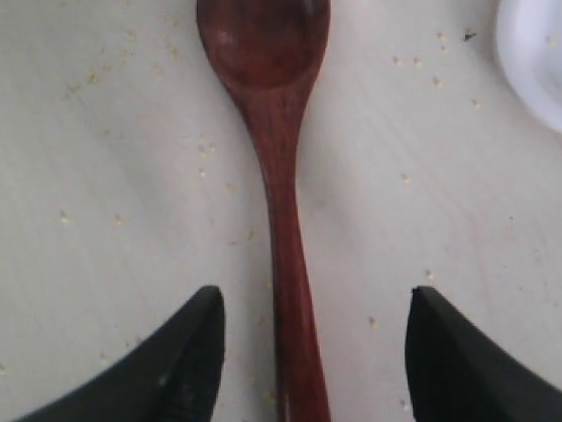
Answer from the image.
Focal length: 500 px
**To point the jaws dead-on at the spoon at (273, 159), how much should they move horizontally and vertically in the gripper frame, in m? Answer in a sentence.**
Before approaching the spoon at (273, 159), the arm must first move 0.013 m to the left and 0.029 m up.

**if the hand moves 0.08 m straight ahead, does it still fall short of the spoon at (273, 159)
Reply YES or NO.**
NO.

